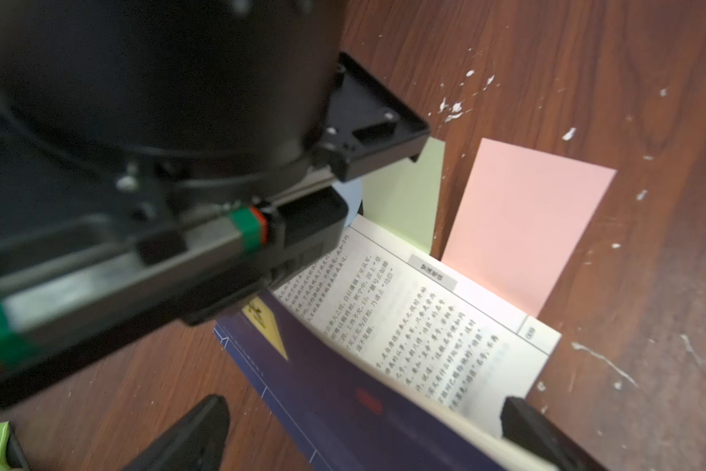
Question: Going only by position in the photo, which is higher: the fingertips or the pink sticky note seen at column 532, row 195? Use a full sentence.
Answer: The pink sticky note seen at column 532, row 195 is higher in the photo.

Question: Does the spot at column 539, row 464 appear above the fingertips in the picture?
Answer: No.

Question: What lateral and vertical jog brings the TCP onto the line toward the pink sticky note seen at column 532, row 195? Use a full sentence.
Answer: Pointing the fingers straight at the pink sticky note seen at column 532, row 195 calls for a shift of 89 millimeters right and 41 millimeters up.

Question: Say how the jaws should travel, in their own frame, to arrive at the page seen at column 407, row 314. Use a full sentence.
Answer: The hand-frame displacement from the fingertips to the page seen at column 407, row 314 is 24 millimeters right, 21 millimeters down and 60 millimeters forward.

